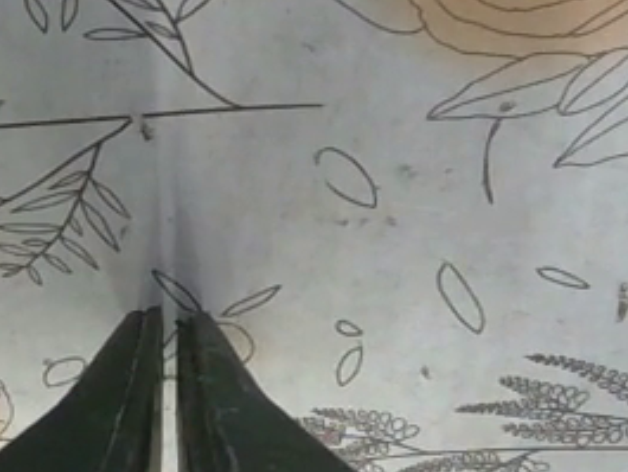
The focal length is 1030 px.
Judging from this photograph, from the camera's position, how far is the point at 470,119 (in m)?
0.13

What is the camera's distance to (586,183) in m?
0.14

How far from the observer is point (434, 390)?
156 mm

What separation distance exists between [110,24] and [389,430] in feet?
0.25

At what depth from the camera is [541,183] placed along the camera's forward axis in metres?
0.14

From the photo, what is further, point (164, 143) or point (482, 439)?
point (482, 439)

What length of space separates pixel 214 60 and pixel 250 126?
10mm

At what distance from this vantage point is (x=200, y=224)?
0.14m

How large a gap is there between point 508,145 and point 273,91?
0.100 feet

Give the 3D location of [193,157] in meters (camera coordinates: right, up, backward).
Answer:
(-0.016, 0.010, -0.136)

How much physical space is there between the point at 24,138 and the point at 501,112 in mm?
62

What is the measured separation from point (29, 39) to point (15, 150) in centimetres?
1.7

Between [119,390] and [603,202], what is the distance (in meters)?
0.07

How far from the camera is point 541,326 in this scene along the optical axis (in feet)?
0.49

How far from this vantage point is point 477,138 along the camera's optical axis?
5.24 inches

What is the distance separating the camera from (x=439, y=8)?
12.4 centimetres

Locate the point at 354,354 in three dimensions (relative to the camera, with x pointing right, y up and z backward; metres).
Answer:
(0.005, -0.017, -0.153)

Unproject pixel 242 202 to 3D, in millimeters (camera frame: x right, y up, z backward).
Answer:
(-10, 5, -139)

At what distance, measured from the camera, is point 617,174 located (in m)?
0.14
